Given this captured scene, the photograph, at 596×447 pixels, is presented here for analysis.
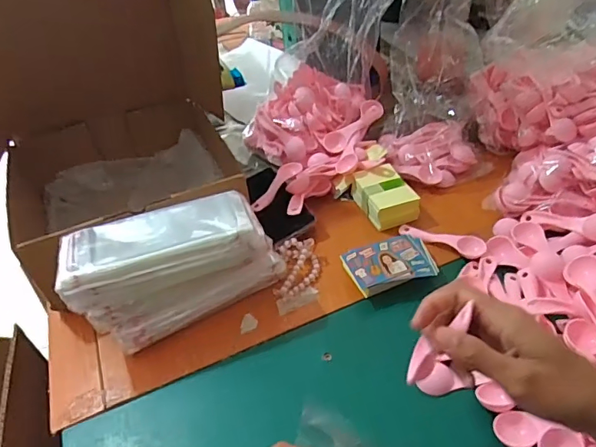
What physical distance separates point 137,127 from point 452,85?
49.5 centimetres

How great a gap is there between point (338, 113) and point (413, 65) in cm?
13.5

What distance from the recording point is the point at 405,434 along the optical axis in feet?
1.412

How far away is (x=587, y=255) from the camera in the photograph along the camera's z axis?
0.501m

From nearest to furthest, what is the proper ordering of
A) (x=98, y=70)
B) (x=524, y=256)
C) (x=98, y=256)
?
1. (x=98, y=256)
2. (x=524, y=256)
3. (x=98, y=70)

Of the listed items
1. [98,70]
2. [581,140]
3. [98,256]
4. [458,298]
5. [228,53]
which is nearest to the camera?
[458,298]

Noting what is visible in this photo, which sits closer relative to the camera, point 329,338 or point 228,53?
point 329,338

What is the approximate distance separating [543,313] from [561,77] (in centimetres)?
34.3

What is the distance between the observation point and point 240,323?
0.532 metres

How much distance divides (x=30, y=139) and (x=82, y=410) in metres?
0.422

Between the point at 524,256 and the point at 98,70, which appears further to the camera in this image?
the point at 98,70

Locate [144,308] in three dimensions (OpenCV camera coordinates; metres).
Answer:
(-0.158, 0.087, 0.495)

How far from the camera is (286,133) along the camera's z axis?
2.380 ft

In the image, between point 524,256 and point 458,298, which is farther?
point 524,256

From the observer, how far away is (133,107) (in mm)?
762

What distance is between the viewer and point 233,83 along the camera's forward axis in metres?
0.765

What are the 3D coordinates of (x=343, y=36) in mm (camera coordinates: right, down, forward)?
(69, -281, 698)

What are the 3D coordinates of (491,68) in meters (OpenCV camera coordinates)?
(0.308, -0.246, 0.721)

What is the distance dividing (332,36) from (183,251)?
0.427 meters

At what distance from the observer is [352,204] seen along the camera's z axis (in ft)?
2.229

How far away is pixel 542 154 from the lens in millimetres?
634

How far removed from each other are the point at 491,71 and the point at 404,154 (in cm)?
20.3

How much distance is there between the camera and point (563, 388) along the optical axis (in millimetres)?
249
